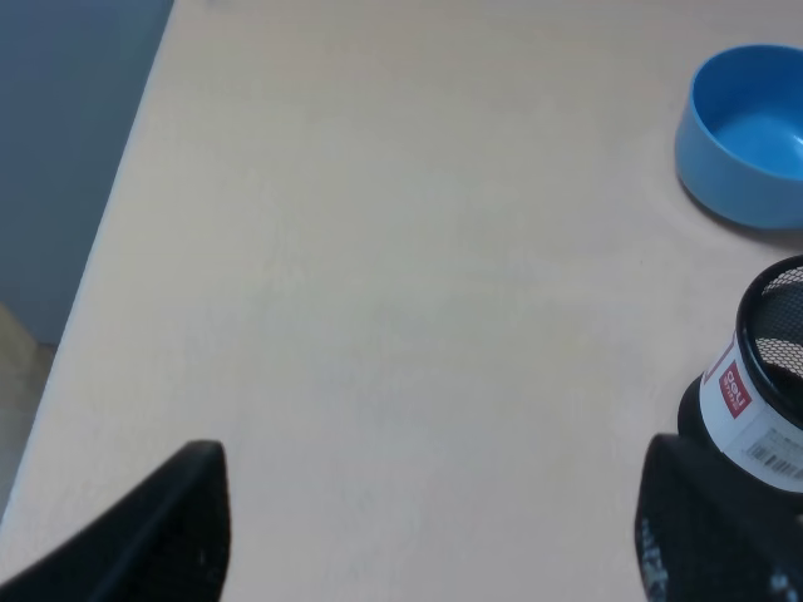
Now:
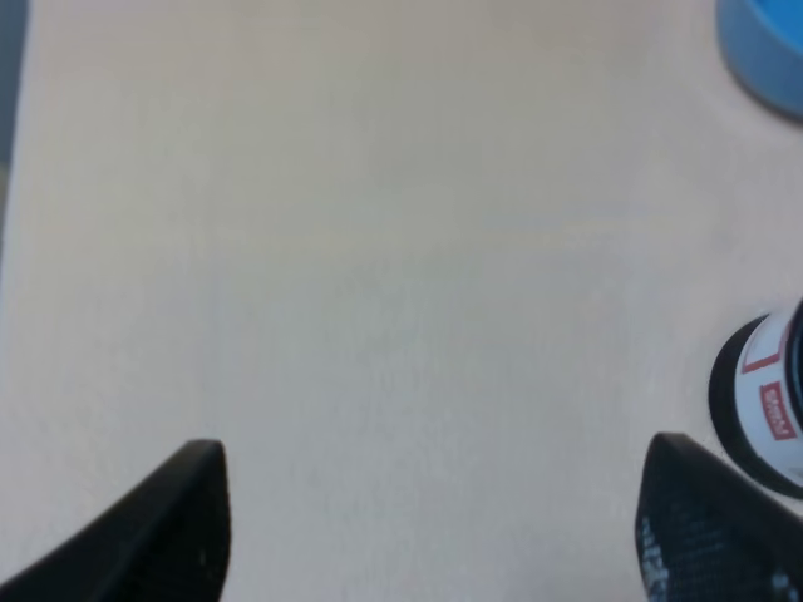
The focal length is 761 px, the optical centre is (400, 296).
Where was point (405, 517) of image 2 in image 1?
[415, 496]
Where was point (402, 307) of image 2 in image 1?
[425, 328]
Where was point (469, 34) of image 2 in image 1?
[493, 144]
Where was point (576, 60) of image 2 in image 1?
[576, 169]
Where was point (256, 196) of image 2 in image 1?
[310, 236]
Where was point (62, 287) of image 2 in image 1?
[132, 288]
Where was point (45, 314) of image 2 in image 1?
[113, 307]
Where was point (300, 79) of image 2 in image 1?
[355, 161]
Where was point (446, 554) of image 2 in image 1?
[450, 532]
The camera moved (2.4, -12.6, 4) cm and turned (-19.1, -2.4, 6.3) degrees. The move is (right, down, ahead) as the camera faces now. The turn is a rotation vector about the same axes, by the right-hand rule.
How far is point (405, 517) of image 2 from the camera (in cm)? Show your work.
Same point in image 1: (415, 496)
Lens distortion: small
With the camera's turn undone = (415, 496) rotated by (19.1, 2.4, -6.3) degrees = (454, 234)
Shift in y = 234 − 517 = -283 px
Pixels from centre = 234 − 296 = -62 px
Depth = (focal length × move down − pixels from centre × move ahead) / shift = (761 × (-12.6) − (-62) × 4) / (-283) = (-9588.6 − (-248)) / (-283) = -9340.6 / (-283) = 33.0 cm
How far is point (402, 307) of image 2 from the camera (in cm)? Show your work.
Same point in image 1: (425, 328)
Lens distortion: small
With the camera's turn undone = (425, 328) rotated by (19.1, 2.4, -6.3) degrees = (448, 63)
Shift in y = 63 − 307 = -244 px
Pixels from centre = 63 − 296 = -233 px
Depth = (focal length × move down − pixels from centre × move ahead) / shift = (761 × (-12.6) − (-233) × 4) / (-244) = (-9588.6 − (-932)) / (-244) = -8656.6 / (-244) = 35.5 cm
